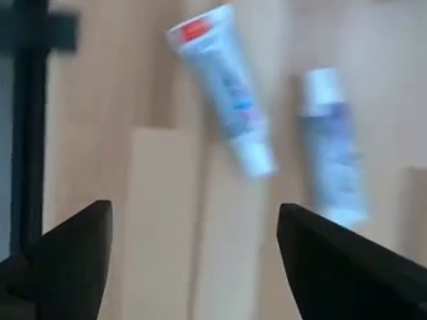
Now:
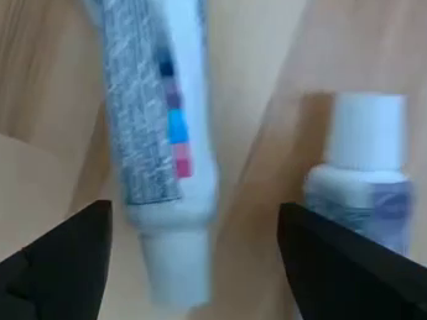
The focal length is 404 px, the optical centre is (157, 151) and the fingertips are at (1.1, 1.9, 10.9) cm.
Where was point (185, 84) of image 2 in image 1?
[239, 86]
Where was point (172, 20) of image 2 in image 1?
[228, 64]
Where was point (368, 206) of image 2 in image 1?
[326, 113]
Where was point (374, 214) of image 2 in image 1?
[329, 116]
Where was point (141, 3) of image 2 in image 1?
[215, 61]
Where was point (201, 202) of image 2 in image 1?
[261, 129]
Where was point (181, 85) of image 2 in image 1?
[237, 87]
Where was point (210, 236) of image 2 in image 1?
[269, 143]
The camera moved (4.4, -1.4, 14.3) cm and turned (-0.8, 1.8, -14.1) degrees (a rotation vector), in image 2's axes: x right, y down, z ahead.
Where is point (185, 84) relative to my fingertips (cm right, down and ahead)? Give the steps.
Same point in image 1: (239, 86)
Lens distortion: too large to triangulate
Depth ≈ 9.6 cm
Right of the camera = (x − centre x) × depth / focal length = (185 − 157) × 9.6 / 404 = 0.7 cm
Down from the camera = (y − centre y) × depth / focal length = (84 − 151) × 9.6 / 404 = -1.6 cm
From the fingertips = (right, down, depth) − fingertips = (0.7, -1.6, 9.6) − (1.1, 1.9, 10.9) = (-0.4, -3.5, -1.3) cm
Is that point where the fingertips would close? no
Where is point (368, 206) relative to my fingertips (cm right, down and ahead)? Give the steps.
Same point in image 1: (326, 113)
Lens distortion: small
With the camera's turn undone = (326, 113) rotated by (0.8, -1.8, 14.1) degrees = (316, 148)
Parallax in y = 148 − 206 = -58 px
Pixels from centre = 148 − 151 = -3 px
Depth = (focal length × move down − pixels from centre × move ahead) / parallax = (404 × (-1.4) − (-3) × 14.3) / (-58) = (-565.6 − (-42.9)) / (-58) = -522.7 / (-58) = 9.0 cm
Right of the camera = (x − centre x) × depth / focal length = (368 − 157) × 9.0 / 404 = 4.7 cm
Down from the camera = (y − centre y) × depth / focal length = (206 − 151) × 9.0 / 404 = 1.2 cm
From the fingertips = (right, down, depth) − fingertips = (4.7, 1.2, 9.0) − (1.1, 1.9, 10.9) = (3.6, -0.7, -1.9) cm
Is that point where the fingertips would close? maybe
